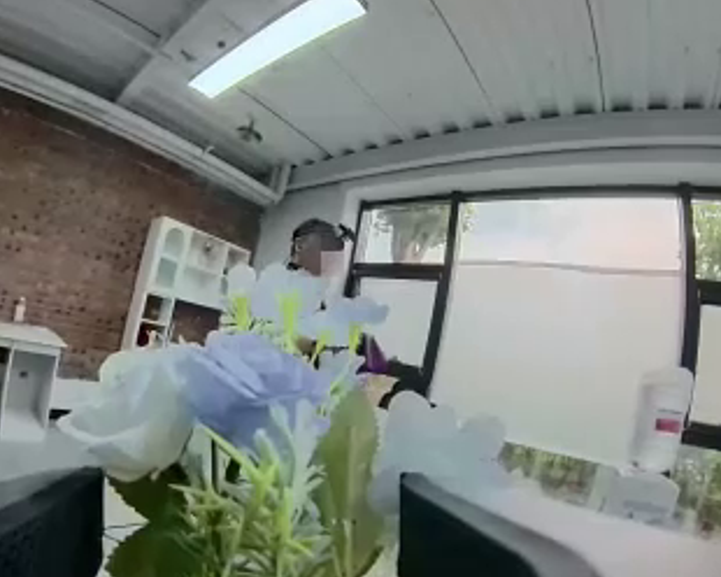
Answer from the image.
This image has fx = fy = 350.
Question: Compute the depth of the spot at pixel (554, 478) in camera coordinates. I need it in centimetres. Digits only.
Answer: 224.3

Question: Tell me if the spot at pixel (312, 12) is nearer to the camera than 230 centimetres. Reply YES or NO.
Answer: YES

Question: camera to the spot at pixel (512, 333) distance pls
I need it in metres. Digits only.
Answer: 2.642

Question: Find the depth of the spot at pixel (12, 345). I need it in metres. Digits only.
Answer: 1.479

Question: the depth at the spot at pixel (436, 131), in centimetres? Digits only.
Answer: 280.3

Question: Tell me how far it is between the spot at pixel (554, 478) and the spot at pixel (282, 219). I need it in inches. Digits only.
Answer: 132.8

